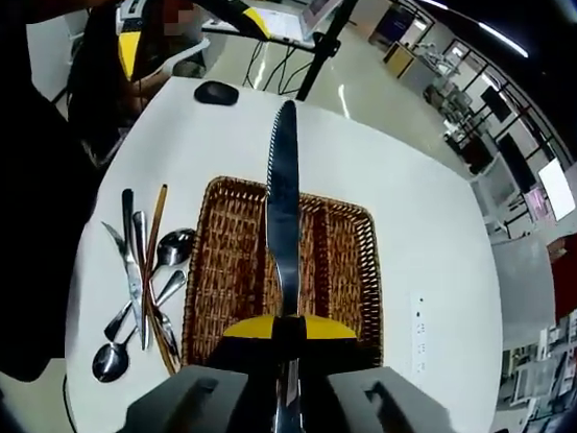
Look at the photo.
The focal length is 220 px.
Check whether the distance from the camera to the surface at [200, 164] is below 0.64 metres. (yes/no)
yes

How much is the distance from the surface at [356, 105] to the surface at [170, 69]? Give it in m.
2.349

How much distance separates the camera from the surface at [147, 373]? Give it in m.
0.182

